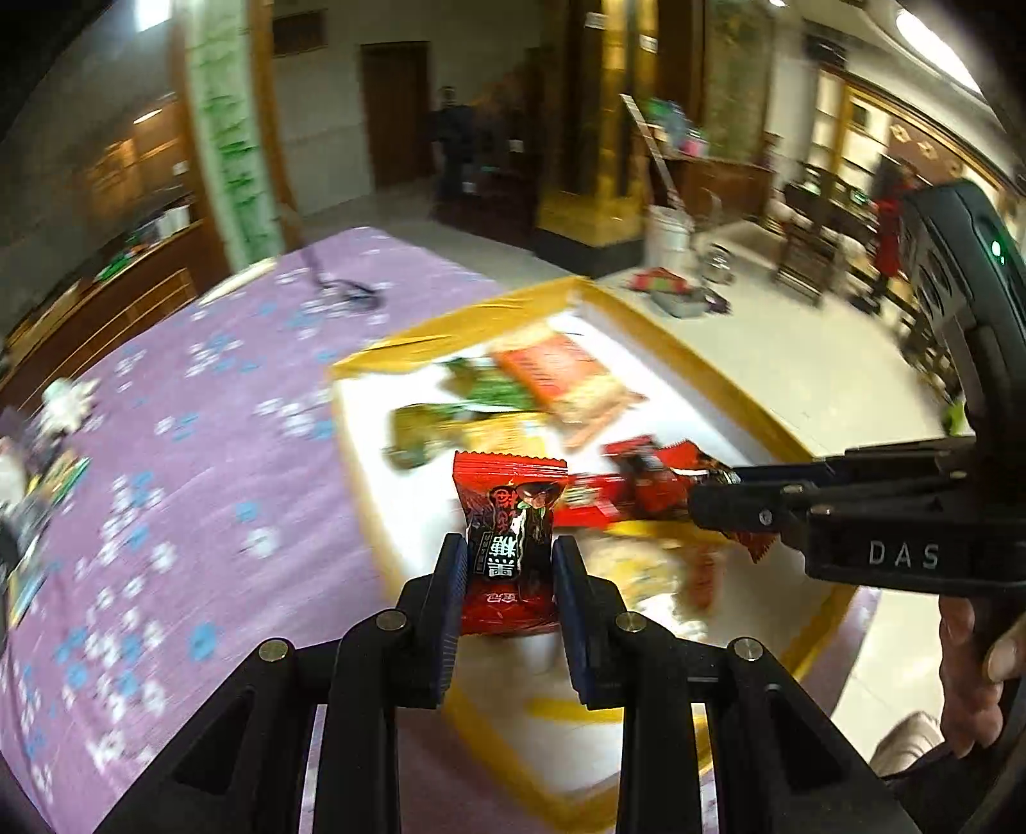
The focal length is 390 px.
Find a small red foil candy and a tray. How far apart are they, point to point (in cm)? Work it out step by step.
Small red foil candy: pixel (507, 493), depth ≈ 12.1 cm
Tray: pixel (511, 702), depth ≈ 15.8 cm
Offset across the image ≈ 10.7 cm
Depth offset = 15.8 - 12.1 = 3.7 cm
Distance = √(offset across the image² + depth offset²) = √(10.7² + 3.7²) = 11.3 cm
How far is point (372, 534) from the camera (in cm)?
18.2
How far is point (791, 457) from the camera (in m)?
0.201
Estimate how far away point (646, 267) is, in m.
2.154
